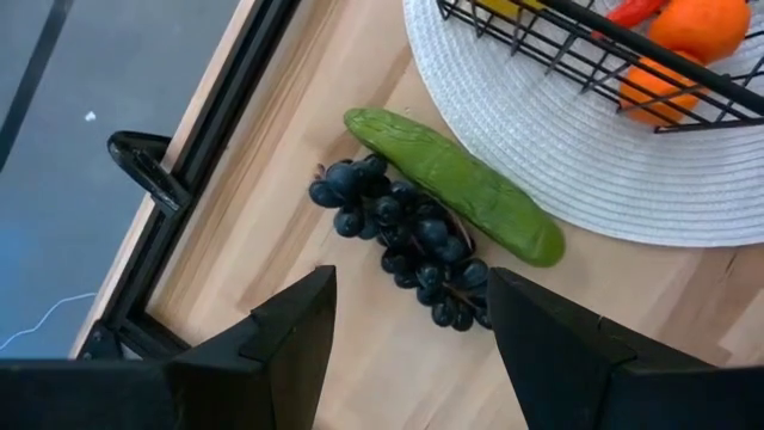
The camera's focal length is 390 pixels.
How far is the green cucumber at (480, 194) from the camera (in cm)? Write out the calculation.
Actual size ≈ 15.5 cm
Edge pixels: (362, 109), (562, 254)
Apparent size = sqrt((562 - 362)^2 + (254 - 109)^2) = 247 px
Distance from the camera = focal length * actual size / apparent size = 390 * 15.5 / 247 = 24.5 cm
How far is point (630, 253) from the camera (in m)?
0.248
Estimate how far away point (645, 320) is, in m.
0.248
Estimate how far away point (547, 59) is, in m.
0.229
